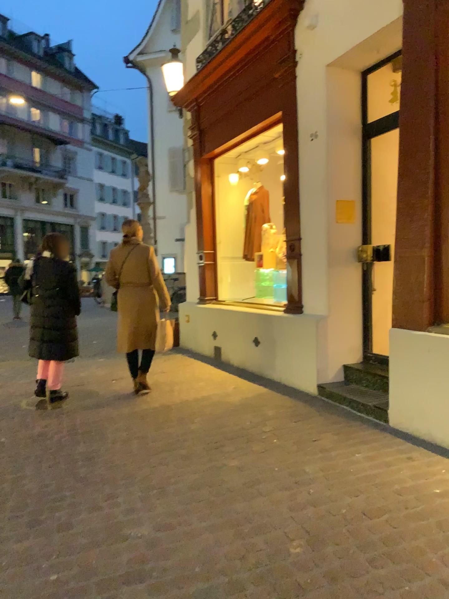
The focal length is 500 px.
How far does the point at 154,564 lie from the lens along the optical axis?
2.06 meters

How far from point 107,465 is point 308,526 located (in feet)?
4.55

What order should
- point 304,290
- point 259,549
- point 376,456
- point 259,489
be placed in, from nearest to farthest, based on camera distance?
point 259,549
point 259,489
point 376,456
point 304,290

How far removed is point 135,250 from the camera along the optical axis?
4797 mm

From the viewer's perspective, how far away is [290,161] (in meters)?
4.98

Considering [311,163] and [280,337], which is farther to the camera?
[280,337]

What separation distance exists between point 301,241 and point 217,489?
277 cm

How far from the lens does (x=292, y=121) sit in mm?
4910

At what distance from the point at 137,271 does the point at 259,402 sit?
1668 mm

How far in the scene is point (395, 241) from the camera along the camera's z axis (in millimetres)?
3441

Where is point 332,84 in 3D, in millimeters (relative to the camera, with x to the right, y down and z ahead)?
(945, -1815, 4324)

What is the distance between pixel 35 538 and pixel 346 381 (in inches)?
110

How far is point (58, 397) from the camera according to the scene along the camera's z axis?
476cm

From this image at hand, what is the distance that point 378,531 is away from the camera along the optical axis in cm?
218

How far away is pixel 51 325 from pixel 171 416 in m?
1.54

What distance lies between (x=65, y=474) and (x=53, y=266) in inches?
87.4

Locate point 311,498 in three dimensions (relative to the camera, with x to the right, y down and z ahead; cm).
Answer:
(44, 104, 251)

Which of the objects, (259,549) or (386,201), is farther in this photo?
(386,201)

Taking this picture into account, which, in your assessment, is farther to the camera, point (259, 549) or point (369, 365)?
point (369, 365)

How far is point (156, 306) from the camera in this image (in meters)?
4.80

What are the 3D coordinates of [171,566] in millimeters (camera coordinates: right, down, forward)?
(-216, 1118, 2033)

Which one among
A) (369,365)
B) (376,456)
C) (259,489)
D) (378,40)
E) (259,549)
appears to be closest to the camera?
(259,549)

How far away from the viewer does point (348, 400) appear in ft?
13.3
